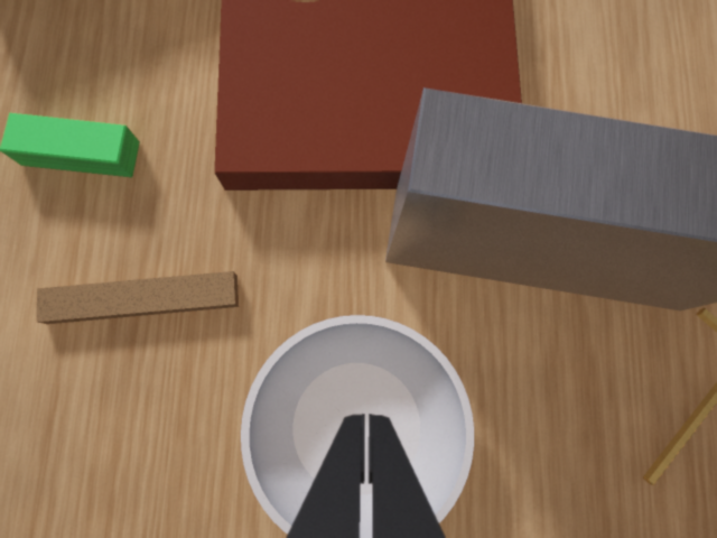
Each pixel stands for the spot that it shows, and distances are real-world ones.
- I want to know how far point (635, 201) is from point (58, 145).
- About 25.1 cm
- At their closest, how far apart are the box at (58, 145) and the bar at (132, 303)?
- About 5.5 cm
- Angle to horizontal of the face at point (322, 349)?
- About 51°
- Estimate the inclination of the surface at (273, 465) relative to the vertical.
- About 38°
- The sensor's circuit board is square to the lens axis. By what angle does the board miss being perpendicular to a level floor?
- About 78°
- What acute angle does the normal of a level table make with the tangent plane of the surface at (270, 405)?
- About 37°
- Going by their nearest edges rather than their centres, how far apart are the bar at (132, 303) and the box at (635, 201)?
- About 7.4 cm
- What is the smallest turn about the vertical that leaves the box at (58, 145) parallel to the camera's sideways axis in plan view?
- About 6°
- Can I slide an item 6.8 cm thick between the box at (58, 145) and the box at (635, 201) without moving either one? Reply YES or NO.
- YES
